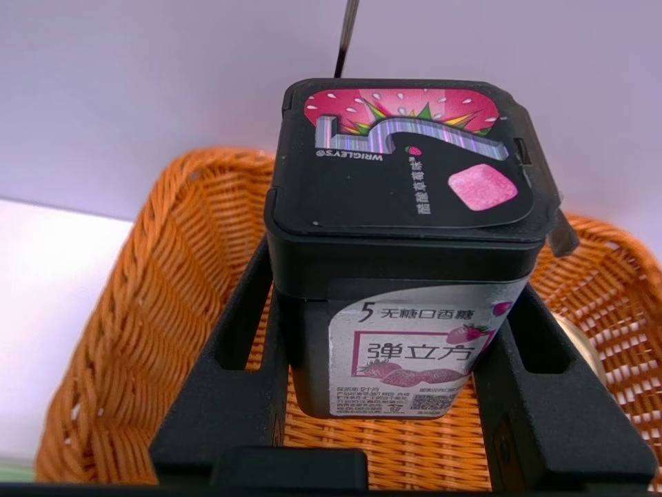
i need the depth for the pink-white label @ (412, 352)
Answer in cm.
The camera is 8.6 cm from the pink-white label @ (412, 352).
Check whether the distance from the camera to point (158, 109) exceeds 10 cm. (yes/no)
Yes.
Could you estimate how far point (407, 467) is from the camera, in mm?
Approximately 244 mm.
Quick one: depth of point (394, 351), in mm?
It's about 86 mm away.
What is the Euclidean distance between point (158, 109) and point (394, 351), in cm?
~21.4 cm
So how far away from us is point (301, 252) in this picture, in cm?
Looks like 6.6 cm.
